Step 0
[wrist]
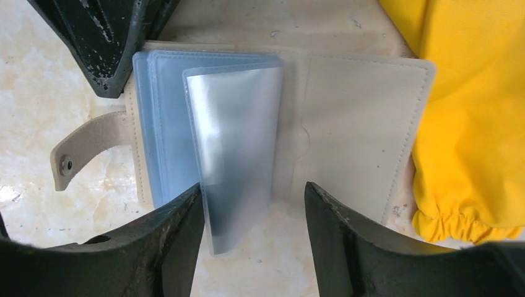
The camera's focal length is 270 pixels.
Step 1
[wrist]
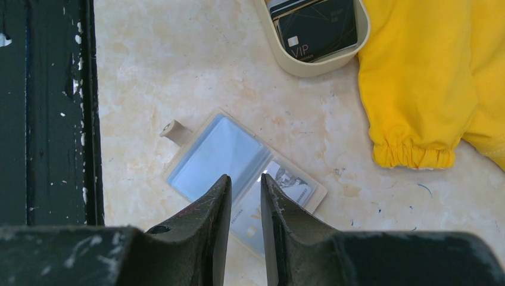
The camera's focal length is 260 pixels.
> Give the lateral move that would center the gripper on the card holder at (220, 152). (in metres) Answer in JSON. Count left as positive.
{"left_m": 0.031}
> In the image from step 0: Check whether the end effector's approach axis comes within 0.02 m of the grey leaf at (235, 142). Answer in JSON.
{"answer": false}
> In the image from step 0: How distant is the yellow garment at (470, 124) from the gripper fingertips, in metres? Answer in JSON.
{"answer_m": 0.144}
